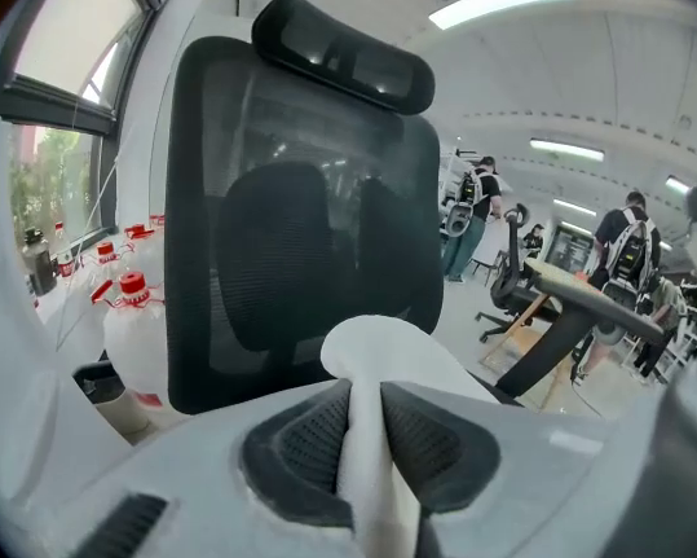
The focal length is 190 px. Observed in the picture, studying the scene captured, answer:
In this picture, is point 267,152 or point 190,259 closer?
point 190,259

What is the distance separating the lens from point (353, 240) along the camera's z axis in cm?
29.0

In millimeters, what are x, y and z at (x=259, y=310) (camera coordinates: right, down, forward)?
(-109, 37, 227)

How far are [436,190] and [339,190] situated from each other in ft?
0.789

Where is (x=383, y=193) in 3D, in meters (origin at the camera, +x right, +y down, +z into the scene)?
(0.057, -0.145, 0.312)

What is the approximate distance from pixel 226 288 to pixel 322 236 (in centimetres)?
13.6

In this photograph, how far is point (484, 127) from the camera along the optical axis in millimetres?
2557

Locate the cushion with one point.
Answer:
(373, 477)

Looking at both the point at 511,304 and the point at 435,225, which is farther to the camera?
the point at 511,304

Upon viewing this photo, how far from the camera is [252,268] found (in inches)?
8.58

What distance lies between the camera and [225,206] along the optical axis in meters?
0.196

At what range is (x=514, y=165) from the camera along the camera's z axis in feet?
11.133

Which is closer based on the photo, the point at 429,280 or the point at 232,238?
the point at 232,238

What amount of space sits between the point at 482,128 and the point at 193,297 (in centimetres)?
458.6

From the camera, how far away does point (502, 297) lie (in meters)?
1.196

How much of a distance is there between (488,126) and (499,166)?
6.425ft

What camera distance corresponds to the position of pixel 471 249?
247.5 centimetres

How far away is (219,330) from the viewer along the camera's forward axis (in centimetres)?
20.1
